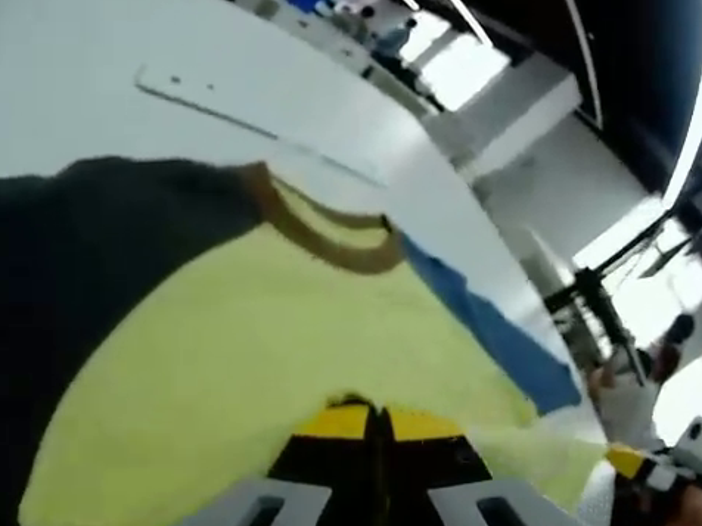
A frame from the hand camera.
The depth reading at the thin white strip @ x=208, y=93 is 21.2 centimetres.
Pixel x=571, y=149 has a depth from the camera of 352.9 centimetres.
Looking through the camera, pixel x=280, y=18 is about 146.3 centimetres away.
